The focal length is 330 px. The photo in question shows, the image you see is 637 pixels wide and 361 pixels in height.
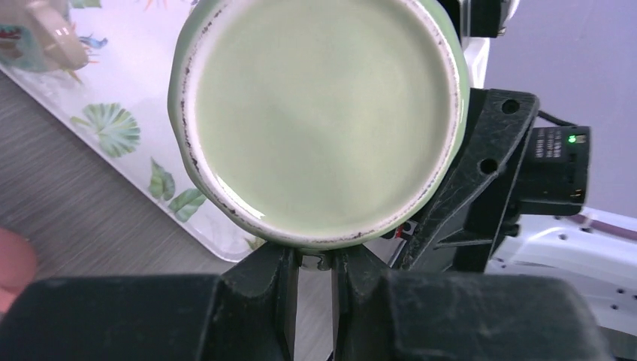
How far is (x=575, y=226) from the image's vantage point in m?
0.290

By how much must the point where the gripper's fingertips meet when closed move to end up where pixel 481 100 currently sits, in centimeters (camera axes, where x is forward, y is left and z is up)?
(1.9, -8.8, 6.1)

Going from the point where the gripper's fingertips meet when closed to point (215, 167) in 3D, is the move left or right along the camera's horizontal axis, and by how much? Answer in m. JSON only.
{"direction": "left", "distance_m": 0.023}

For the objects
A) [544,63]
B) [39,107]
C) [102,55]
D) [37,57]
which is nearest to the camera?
[37,57]

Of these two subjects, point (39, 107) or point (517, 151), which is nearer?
point (517, 151)

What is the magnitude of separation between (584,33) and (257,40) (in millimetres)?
1210

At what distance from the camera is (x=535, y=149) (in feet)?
0.724

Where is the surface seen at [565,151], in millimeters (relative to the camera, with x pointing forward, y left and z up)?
(212, -164, 20)

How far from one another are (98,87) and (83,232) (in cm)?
17.2

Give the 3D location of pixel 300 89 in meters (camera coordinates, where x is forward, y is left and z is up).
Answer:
(0.076, 0.004, 0.022)

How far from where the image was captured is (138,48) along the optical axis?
422 millimetres

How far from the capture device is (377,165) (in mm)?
83

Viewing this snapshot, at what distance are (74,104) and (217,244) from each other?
23.4cm

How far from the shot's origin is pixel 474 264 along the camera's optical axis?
18.2cm

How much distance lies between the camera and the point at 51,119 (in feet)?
1.189

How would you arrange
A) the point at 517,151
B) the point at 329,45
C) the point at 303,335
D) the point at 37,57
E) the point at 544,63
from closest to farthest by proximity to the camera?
the point at 329,45
the point at 517,151
the point at 37,57
the point at 303,335
the point at 544,63

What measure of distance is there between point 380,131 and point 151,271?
1.267 feet

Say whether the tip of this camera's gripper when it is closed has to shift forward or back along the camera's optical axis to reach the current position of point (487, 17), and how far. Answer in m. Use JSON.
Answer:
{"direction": "forward", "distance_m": 0.029}

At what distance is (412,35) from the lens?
73 millimetres

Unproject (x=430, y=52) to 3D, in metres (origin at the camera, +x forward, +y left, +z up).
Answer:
(0.074, -0.026, 0.030)

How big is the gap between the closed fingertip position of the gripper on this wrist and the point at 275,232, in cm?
6.3

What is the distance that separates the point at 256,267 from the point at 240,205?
0.056ft

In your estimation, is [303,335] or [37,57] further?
[303,335]

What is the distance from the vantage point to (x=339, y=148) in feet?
0.267

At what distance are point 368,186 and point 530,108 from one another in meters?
0.123

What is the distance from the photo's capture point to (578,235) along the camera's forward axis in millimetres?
290
